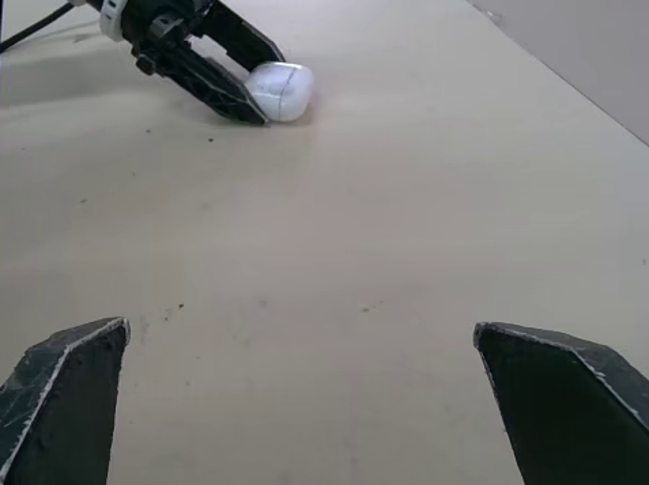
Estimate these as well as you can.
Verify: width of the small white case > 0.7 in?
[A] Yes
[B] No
[A] Yes
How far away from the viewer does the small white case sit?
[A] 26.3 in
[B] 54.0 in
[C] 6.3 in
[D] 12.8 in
[D] 12.8 in
